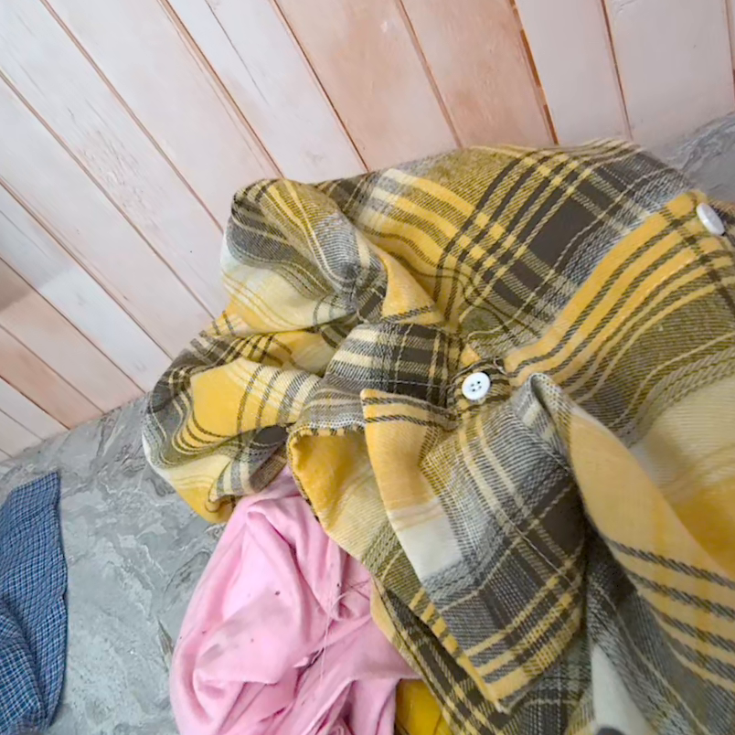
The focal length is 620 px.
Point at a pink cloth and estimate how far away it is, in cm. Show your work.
Pixel: (291, 671)
Edges: (176, 719), (394, 704)
Size in the image = √((394 - 176)² + (719 - 704)²) = 219 px
Physical size ≈ 11.2 cm
Depth = focal length × physical size / size in the image = 620 × 11.2 / 219 = 31.7 cm
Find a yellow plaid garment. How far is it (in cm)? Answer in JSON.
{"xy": [675, 546], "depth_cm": 17.8}
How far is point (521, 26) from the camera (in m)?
0.425
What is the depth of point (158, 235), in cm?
56.9
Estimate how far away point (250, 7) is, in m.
0.428
